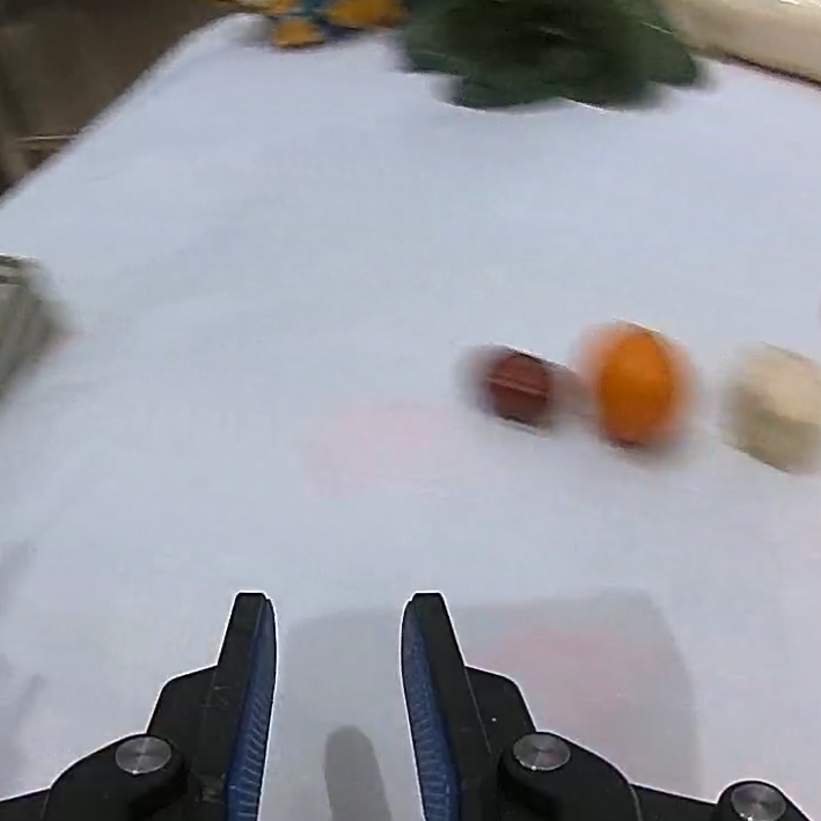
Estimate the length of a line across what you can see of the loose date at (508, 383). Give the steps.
Actual size ≈ 2.5 cm
Edge pixels: (474, 373), (559, 400)
Size in pixels = sqrt((559 - 474)^2 + (400 - 373)^2) = 89 px
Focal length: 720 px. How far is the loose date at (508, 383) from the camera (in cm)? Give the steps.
Depth = focal length * actual size / size in pixels = 720 * 2.5 / 89 = 20.2 cm
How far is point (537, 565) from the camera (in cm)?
17.0
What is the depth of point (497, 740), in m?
0.082
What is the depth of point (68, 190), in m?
0.381
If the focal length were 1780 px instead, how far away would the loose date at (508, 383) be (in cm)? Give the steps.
Depth = focal length * actual size / size in pixels = 1780 * 2.5 / 89 = 50.0 cm
